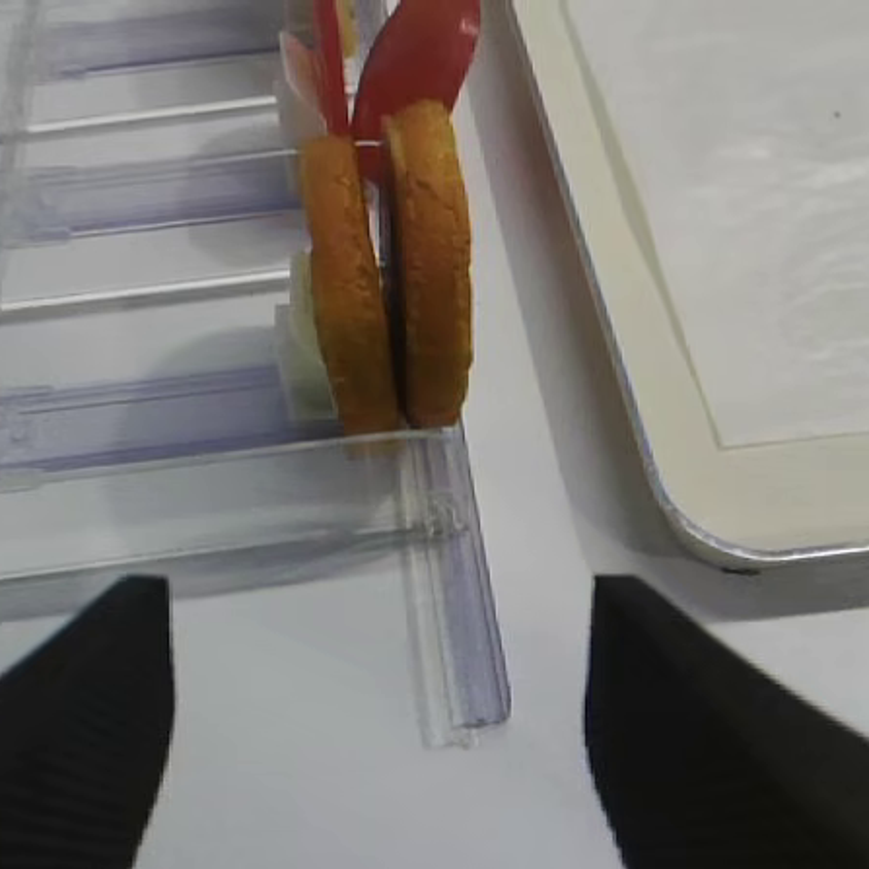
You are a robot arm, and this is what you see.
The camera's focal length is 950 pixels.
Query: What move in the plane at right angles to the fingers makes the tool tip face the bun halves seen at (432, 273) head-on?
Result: Jog 15 mm right and 16 mm up.
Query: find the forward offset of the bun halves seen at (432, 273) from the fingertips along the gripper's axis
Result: 143 mm in the pointing direction.
